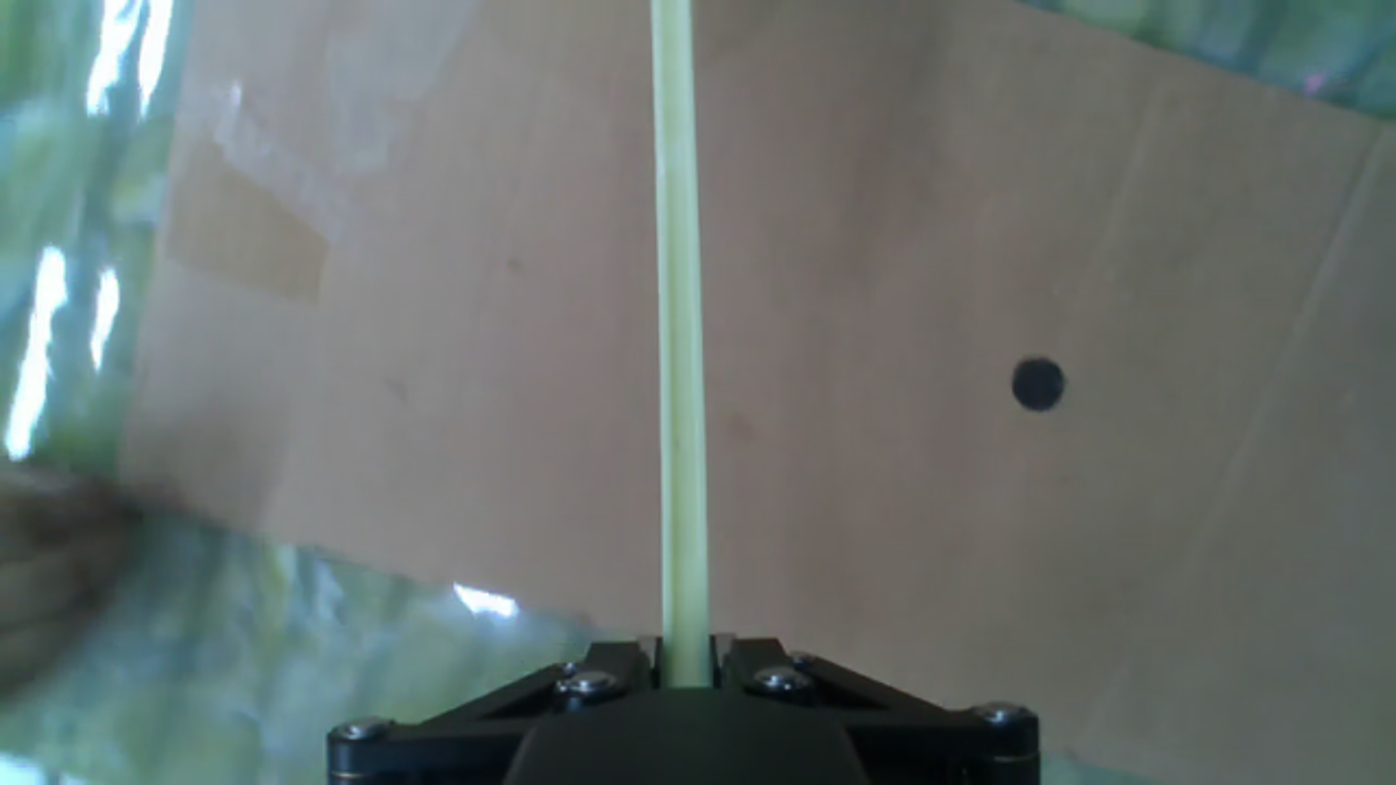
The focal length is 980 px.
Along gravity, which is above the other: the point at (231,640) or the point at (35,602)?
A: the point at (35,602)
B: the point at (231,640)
A: the point at (35,602)
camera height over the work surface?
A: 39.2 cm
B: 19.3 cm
A: 39.2 cm
